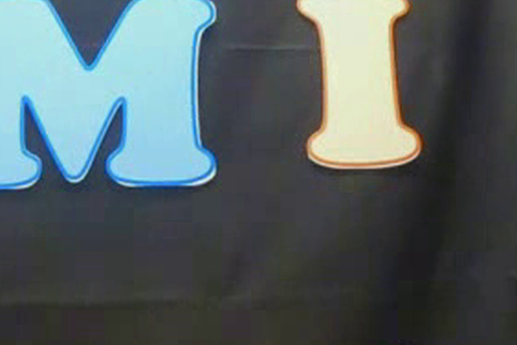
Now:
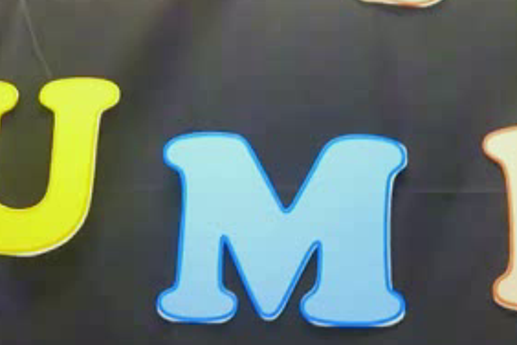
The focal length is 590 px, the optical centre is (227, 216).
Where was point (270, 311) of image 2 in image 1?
[75, 172]
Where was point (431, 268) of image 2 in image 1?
[242, 123]
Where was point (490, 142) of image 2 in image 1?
[304, 0]
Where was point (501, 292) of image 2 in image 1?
[315, 149]
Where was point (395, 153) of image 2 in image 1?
[203, 9]
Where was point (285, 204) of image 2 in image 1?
[87, 62]
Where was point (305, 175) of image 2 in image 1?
[109, 31]
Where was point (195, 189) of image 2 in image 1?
out of view
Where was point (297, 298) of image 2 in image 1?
[103, 158]
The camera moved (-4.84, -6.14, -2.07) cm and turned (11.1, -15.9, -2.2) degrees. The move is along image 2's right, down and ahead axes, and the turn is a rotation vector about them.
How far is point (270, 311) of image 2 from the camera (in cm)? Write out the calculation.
Match in image 1: (75, 172)
Lens distortion: too large to triangulate
Estimated depth ≈ 78.9 cm
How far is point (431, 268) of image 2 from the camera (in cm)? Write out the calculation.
Match in image 1: (242, 123)
Lens distortion: too large to triangulate
Estimated depth ≈ 77.9 cm
